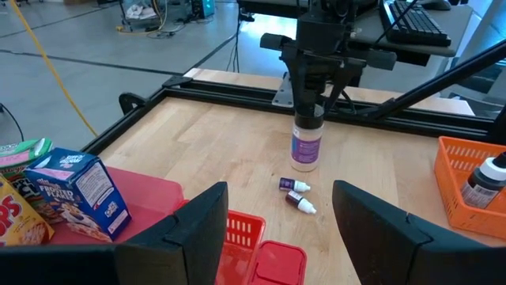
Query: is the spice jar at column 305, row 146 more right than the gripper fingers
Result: Yes.
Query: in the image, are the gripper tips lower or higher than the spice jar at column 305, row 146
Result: Lower.
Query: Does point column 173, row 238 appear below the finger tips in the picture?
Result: Yes.
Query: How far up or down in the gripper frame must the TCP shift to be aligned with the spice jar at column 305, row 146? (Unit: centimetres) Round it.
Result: down: 9
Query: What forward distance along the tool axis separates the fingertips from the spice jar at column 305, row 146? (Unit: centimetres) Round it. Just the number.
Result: 29
